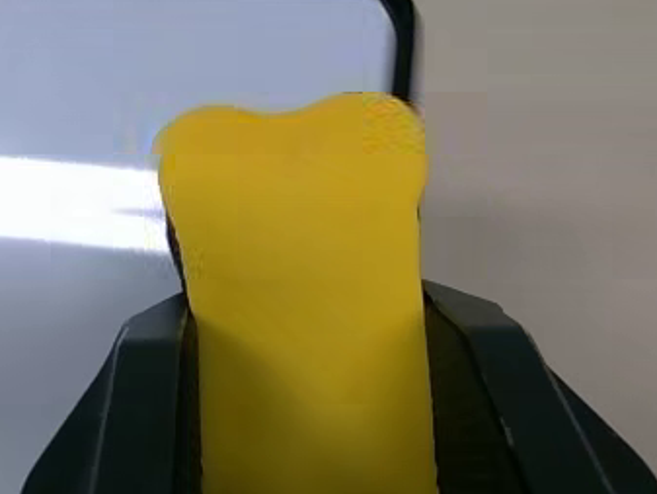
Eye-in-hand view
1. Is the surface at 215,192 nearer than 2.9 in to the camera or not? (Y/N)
N
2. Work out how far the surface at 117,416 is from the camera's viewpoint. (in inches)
3 in
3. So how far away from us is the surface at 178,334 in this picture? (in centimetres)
8 cm
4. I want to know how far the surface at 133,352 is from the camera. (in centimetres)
8 cm
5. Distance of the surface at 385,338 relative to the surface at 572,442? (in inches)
1 in
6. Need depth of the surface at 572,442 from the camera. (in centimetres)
7 cm
